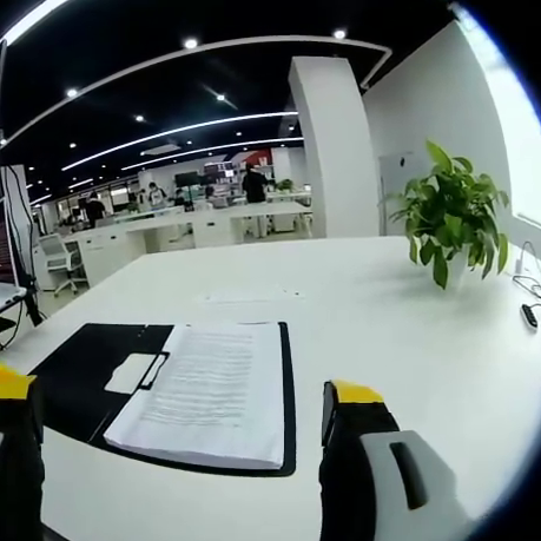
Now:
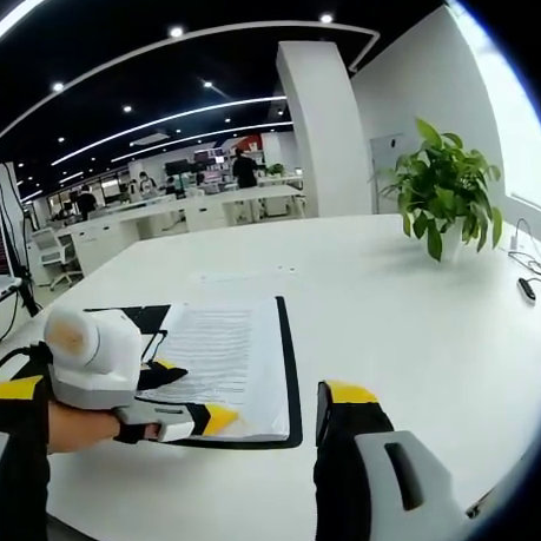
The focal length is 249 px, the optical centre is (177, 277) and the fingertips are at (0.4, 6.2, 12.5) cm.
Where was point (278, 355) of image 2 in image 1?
[278, 382]
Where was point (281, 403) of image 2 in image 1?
[277, 431]
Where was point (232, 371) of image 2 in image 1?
[232, 398]
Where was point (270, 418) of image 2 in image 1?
[267, 445]
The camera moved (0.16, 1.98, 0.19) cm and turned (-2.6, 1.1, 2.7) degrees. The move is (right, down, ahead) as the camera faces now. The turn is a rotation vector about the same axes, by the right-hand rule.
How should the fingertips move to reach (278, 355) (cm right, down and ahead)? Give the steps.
Match in image 1: (278, 382)
Lens distortion: too large to triangulate
Depth by eye ≈ 30.4 cm
Right of the camera ≈ 13.6 cm
Down from the camera ≈ 10.5 cm
Offset = (right, down, depth) - fingertips = (13.6, 10.5, 30.4) - (0.4, 6.2, 12.5) = (13.2, 4.3, 17.9) cm
Is that point where the fingertips would close? no
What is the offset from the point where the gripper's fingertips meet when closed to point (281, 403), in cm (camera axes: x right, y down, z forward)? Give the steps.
Match in image 1: (277, 431)
Lens distortion: too large to triangulate
Depth by eye ≈ 23.0 cm
Right of the camera ≈ 11.3 cm
Down from the camera ≈ 13.8 cm
Offset = (right, down, depth) - fingertips = (11.3, 13.8, 23.0) - (0.4, 6.2, 12.5) = (10.9, 7.6, 10.5) cm
Is that point where the fingertips would close? no
